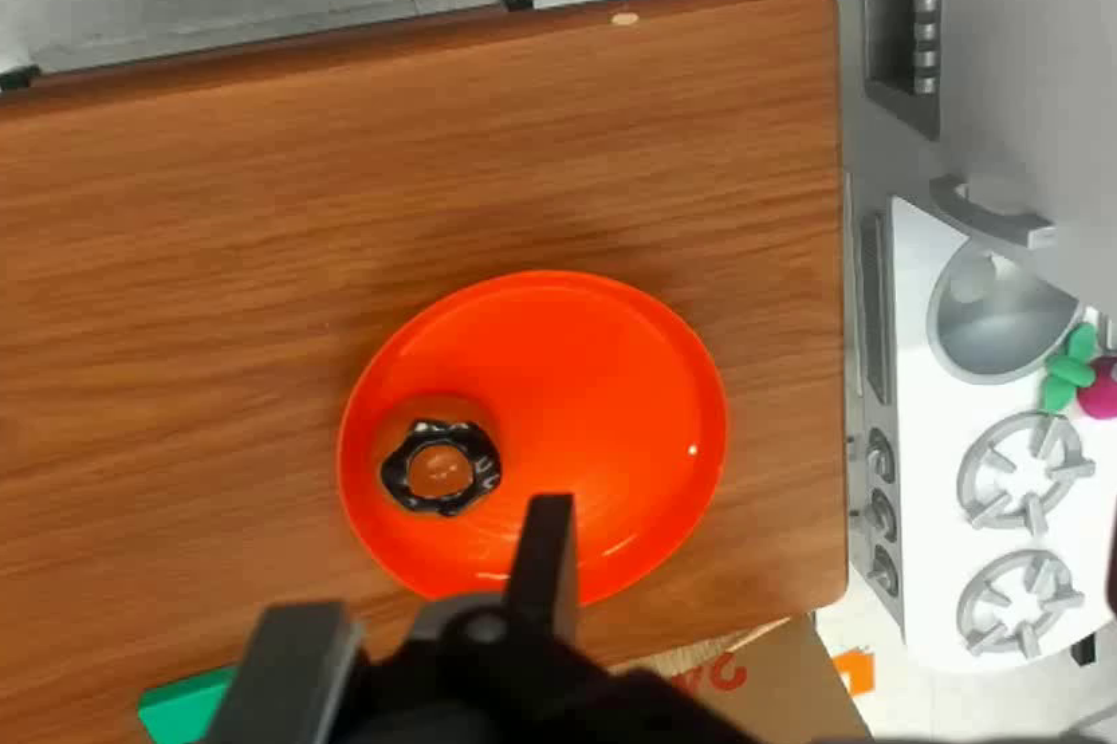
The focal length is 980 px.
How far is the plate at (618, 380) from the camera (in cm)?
46.0
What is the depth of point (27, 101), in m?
0.359
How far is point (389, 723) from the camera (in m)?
0.109
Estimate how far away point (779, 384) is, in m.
0.499
